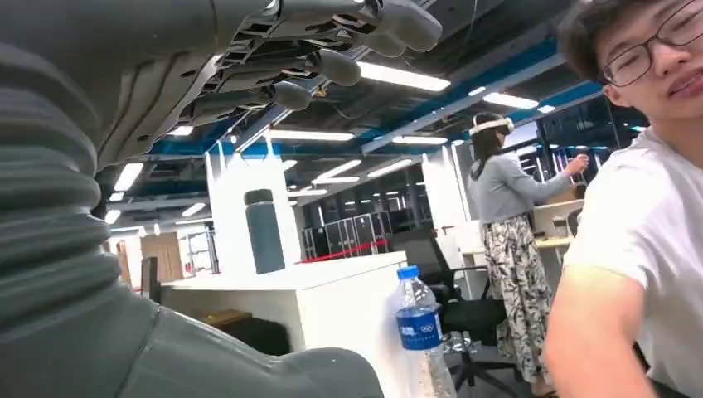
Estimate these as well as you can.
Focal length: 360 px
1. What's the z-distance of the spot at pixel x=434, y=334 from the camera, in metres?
~0.51 metres
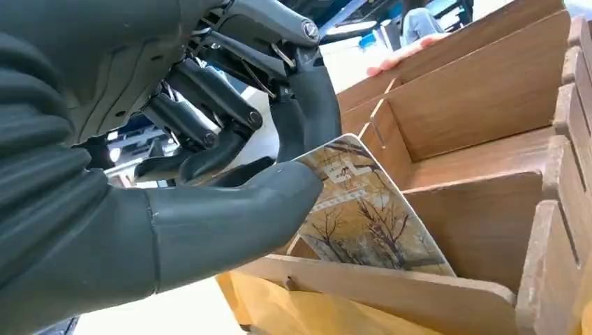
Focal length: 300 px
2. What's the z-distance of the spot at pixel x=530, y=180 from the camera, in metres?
~0.08 metres
